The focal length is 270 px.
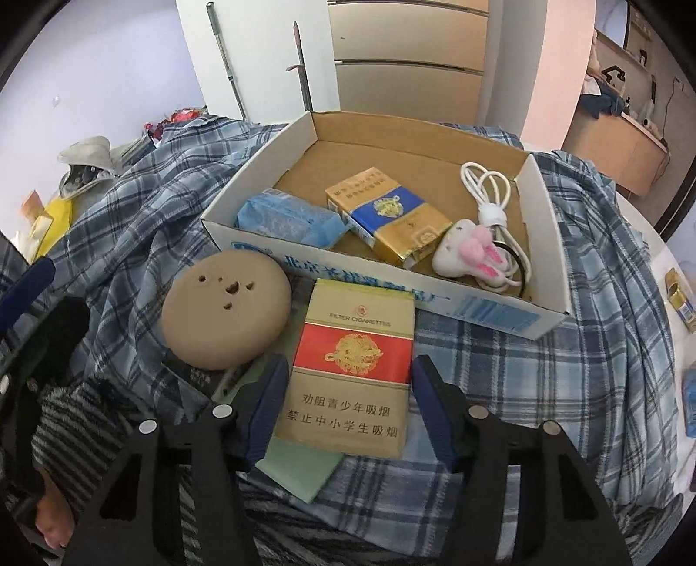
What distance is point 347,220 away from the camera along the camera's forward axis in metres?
0.184

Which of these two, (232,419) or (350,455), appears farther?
(350,455)

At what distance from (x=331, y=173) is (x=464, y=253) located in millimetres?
148

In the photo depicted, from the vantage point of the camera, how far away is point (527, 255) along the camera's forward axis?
175 mm

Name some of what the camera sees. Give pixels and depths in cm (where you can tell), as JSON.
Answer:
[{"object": "open cardboard box", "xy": [479, 305], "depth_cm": 13.3}, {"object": "plaid cloth", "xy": [544, 392], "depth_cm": 12.4}, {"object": "white cable", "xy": [487, 187]}, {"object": "blue tissue pack", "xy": [287, 218], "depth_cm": 17.0}, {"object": "round tan sponge", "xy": [226, 309], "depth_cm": 13.3}]

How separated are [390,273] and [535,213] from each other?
0.486 feet

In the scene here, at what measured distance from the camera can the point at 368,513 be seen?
0.101m

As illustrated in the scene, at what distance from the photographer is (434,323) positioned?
156 mm

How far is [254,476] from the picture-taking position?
0.105 metres

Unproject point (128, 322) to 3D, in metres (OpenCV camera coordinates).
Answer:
(-0.184, 0.027, 0.168)

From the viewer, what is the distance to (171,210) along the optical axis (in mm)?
204

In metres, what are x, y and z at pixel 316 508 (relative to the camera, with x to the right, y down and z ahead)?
(-0.015, 0.109, 0.101)

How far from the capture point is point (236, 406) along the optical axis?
0.078 m

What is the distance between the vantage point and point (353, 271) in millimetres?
146

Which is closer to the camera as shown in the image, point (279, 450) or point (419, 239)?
point (279, 450)

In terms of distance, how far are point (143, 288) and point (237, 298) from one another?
9.8 centimetres

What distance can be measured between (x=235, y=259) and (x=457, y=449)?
0.149 metres

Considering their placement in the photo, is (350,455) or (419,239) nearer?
(350,455)
